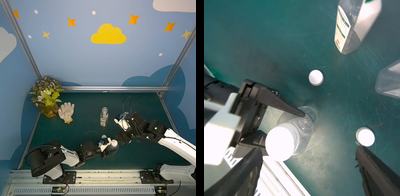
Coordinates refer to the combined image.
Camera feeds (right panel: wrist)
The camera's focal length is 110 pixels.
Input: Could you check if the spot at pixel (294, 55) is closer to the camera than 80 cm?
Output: Yes.
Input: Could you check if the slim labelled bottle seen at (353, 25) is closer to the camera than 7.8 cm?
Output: No.
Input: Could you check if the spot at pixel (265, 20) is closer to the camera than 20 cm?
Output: No.
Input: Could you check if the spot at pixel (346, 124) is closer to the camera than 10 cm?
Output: No.
